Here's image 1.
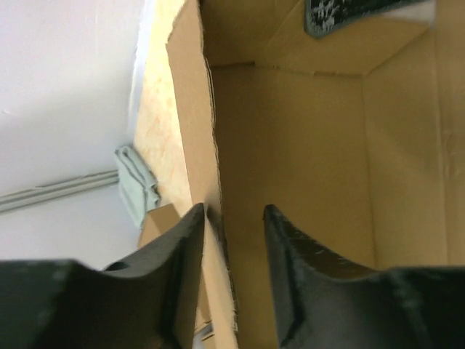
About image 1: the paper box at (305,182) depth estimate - 20.8 centimeters
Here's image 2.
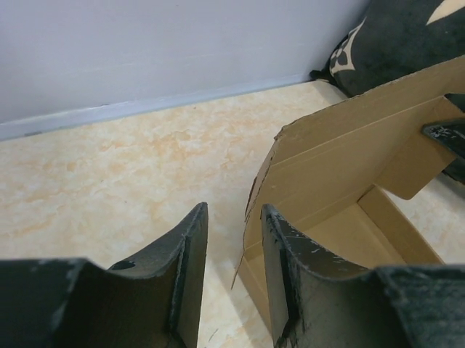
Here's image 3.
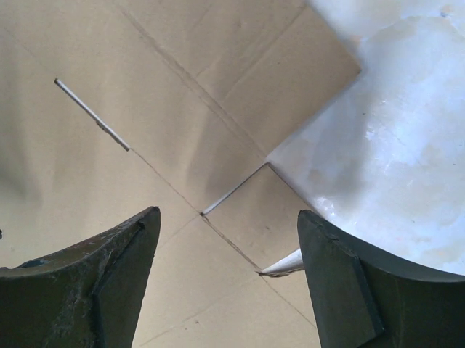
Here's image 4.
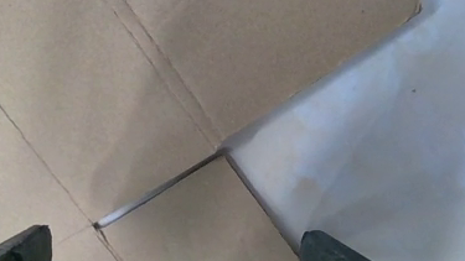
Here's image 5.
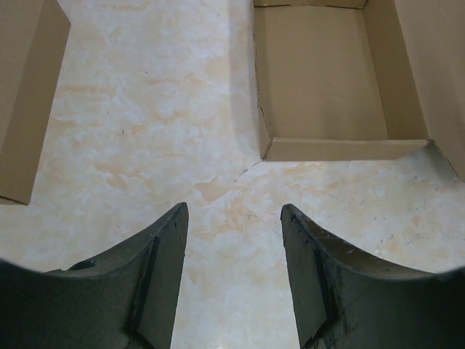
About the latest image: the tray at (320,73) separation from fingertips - 32.8 centimeters
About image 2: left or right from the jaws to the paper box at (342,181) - right
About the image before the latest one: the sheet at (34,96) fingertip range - 6.6 centimeters
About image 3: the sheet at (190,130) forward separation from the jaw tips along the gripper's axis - 4.4 centimeters
